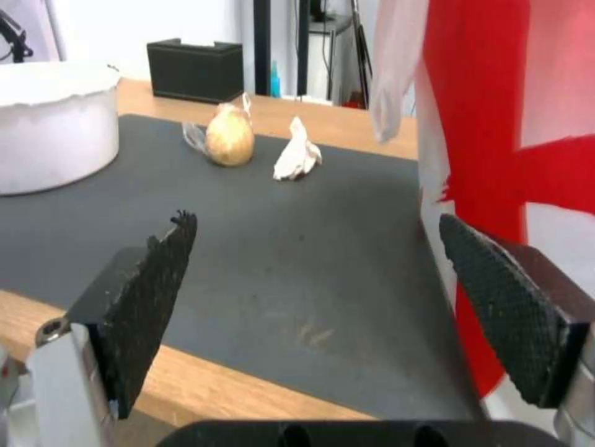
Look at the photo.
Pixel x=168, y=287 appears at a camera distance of 101 millimeters.
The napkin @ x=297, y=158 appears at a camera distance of 451 millimeters.
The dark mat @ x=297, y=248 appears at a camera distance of 347 millimeters.
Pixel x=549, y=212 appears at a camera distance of 151 millimeters.
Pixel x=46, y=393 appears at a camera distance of 60 millimeters.
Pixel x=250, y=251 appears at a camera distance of 340 millimeters.
